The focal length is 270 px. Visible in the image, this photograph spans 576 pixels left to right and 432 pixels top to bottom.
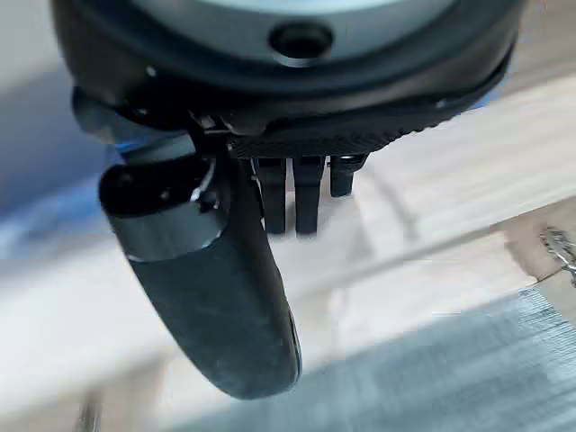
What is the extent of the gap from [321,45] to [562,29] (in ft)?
0.650

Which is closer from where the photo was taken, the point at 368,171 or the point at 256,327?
the point at 256,327

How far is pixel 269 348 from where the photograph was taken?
71 mm

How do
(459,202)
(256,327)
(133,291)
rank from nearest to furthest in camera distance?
(256,327) < (459,202) < (133,291)

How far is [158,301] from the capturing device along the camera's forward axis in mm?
59

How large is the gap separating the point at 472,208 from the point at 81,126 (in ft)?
0.523

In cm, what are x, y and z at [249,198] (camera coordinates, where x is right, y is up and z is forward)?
(-0.9, 0.7, 6.8)

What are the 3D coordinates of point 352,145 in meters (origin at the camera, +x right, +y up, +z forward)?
(0.015, 0.018, 0.062)

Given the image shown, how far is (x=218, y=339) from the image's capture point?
0.065 m

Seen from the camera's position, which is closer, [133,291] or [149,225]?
[149,225]

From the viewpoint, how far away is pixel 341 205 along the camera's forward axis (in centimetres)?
15.4

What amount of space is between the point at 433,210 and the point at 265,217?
8.8 cm

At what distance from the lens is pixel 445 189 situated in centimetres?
14.7

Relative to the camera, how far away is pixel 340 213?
15.5cm

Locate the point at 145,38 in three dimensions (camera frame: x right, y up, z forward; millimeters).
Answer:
(-21, 27, 40)

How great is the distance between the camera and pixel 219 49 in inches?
1.73

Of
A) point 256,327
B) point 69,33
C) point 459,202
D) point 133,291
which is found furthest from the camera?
point 133,291

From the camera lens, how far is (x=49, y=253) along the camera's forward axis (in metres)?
0.183

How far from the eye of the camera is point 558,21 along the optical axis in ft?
0.484

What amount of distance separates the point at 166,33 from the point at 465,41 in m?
0.045

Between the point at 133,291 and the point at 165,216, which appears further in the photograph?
the point at 133,291

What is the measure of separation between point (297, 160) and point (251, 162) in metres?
0.028

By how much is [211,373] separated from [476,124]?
17.9 centimetres
